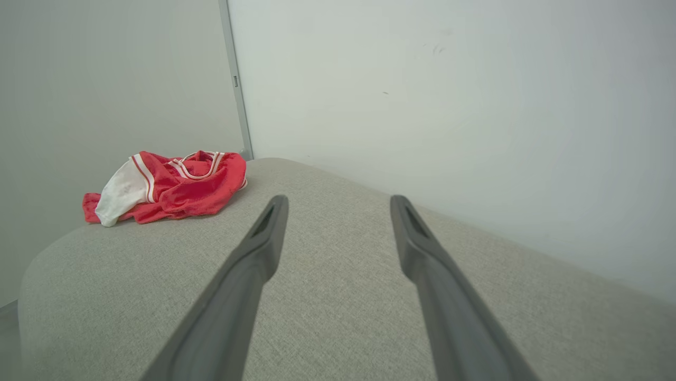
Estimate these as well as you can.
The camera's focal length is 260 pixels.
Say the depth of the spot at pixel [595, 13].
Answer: 0.338 metres
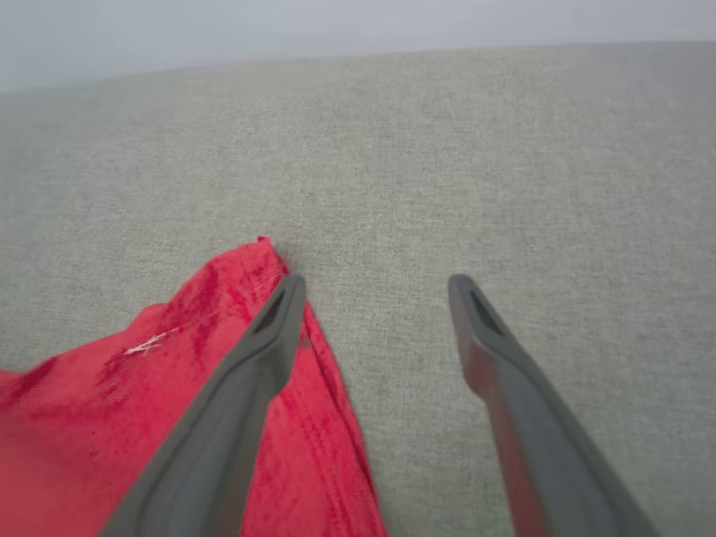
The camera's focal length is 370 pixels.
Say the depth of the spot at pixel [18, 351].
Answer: 0.210 metres
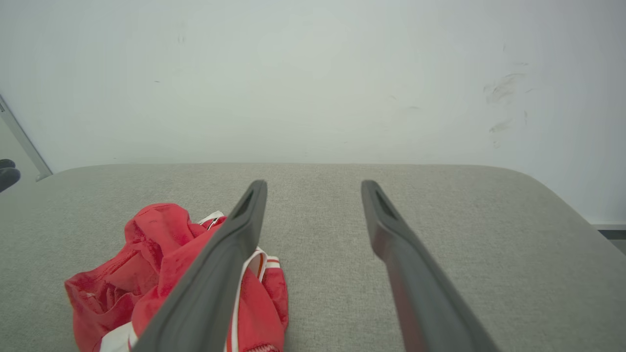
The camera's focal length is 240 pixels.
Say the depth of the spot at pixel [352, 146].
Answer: 0.634 metres
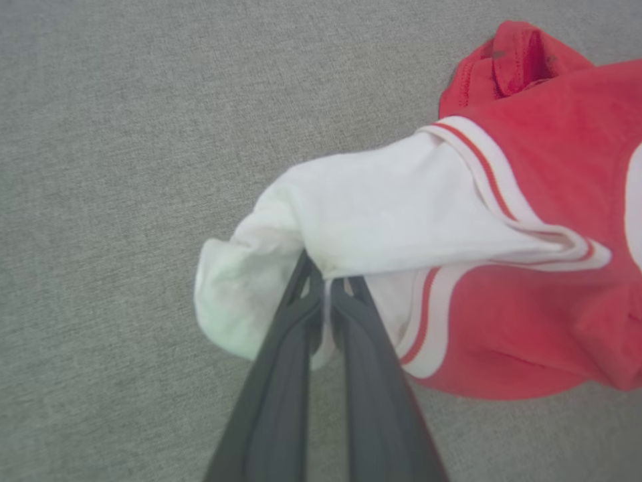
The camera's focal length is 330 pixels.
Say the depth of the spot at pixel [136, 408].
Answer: 0.138 metres
